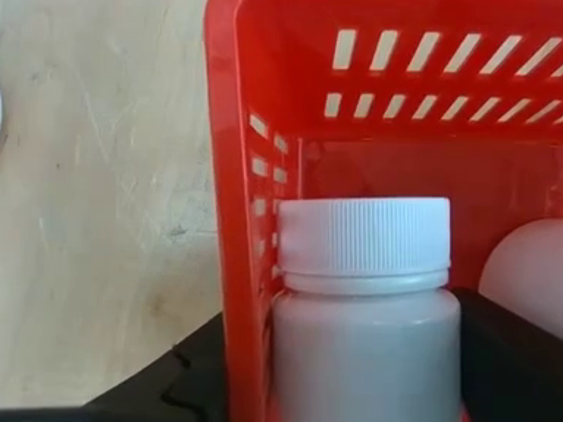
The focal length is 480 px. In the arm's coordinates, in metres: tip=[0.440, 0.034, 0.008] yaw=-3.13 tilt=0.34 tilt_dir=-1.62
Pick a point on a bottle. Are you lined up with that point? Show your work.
Bottle: at (366, 313)
Spot straight below the gripper: (370, 312)
Offset right in the image ≈ -0.004 m
Offset up in the image ≈ 0.005 m
Image right, in the arm's axes = (cos(yaw), sin(yaw)) = (cos(-3.13), sin(-3.13)) = (-1.000, -0.012)
Image up, in the arm's axes = (-sin(yaw), cos(yaw)) = (0.012, -1.000)
Move = offset right · image right + offset up · image up = -0.004 · (-1.000, -0.012) + 0.005 · (0.012, -1.000) = (0.004, -0.005) m
Target = tip + move = (0.440, 0.034) + (0.004, -0.005) = (0.444, 0.029) m
Length of the move = √(0.004² + (-0.005)²) = 0.006 m
Lined up (within 0.02 m)? 0.006 < 0.02, so yes
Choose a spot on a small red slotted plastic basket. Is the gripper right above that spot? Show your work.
Small red slotted plastic basket: at (534, 94)
Spot straight below the gripper: (370, 312)
Offset right in the image ≈ 0.033 m
Offset up in the image ≈ 0.047 m
Image right, in the arm's axes = (cos(yaw), sin(yaw)) = (cos(-3.13), sin(-3.13)) = (-1.000, -0.012)
Image up, in the arm's axes = (-sin(yaw), cos(yaw)) = (0.012, -1.000)
Move = offset right · image right + offset up · image up = 0.033 · (-1.000, -0.012) + 0.047 · (0.012, -1.000) = (-0.032, -0.047) m
Target = tip + move = (0.440, 0.034) + (-0.032, -0.047) = (0.408, -0.013) m
Length of the move = √((-0.032)² + (-0.047)²) = 0.057 m
Lined up (within 0.02 m)? 0.057 ≥ 0.02, so no
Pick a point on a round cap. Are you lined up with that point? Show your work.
Round cap: at (350, 237)
Spot straight below the gripper: (370, 312)
Offset right in the image ≈ -0.007 m
Offset up in the image ≈ 0.018 m
Image right, in the arm's axes = (cos(yaw), sin(yaw)) = (cos(-3.13), sin(-3.13)) = (-1.000, -0.012)
Image up, in the arm's axes = (-sin(yaw), cos(yaw)) = (0.012, -1.000)
Move = offset right · image right + offset up · image up = -0.007 · (-1.000, -0.012) + 0.018 · (0.012, -1.000) = (0.007, -0.018) m
Target = tip + move = (0.440, 0.034) + (0.007, -0.018) = (0.447, 0.016) m
Length of the move = √(0.007² + (-0.018)²) = 0.019 m
Lined up (within 0.02 m)? 0.019 < 0.02, so yes
